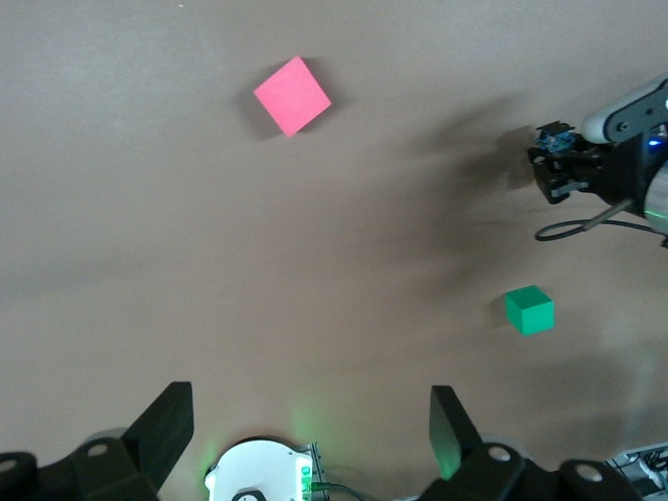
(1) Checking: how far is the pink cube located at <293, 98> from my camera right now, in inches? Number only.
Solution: 16.7
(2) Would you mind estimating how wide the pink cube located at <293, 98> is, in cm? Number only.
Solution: 5.9
